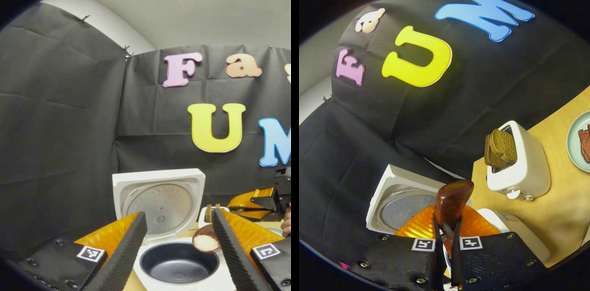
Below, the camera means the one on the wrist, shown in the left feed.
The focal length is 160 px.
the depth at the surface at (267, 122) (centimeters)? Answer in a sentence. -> From the lens, the surface at (267, 122) is about 67 cm away.
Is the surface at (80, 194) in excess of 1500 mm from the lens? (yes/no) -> no
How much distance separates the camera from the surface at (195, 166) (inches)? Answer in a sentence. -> Seen from the camera, the surface at (195, 166) lies at a depth of 34 in.
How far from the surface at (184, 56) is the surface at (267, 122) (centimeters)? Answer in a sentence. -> The surface at (267, 122) and the surface at (184, 56) are 80 cm apart.
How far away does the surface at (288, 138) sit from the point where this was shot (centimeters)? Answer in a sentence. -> In this image, the depth of the surface at (288, 138) is roughly 60 cm.
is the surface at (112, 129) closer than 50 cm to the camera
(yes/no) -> no
